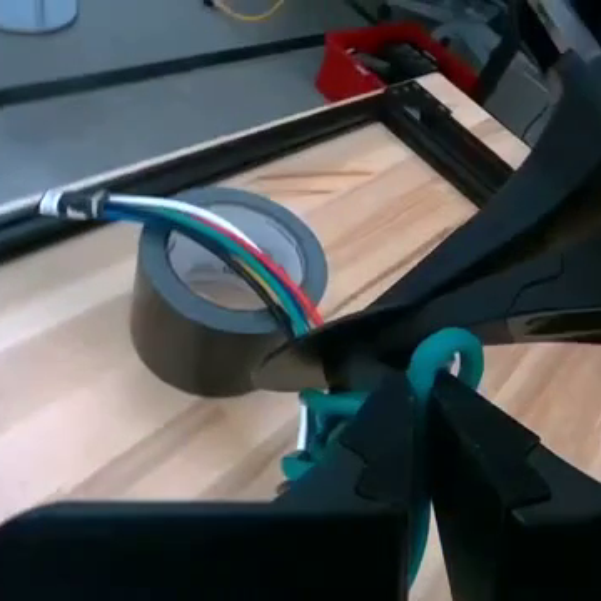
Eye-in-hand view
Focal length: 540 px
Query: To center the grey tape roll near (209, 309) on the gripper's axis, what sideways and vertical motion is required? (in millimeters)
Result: The alignment correction needed for the grey tape roll near (209, 309) in the end effector's frame is 85 millimeters left and 40 millimeters down.
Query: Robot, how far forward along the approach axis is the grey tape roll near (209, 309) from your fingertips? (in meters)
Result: Something like 0.160 meters.
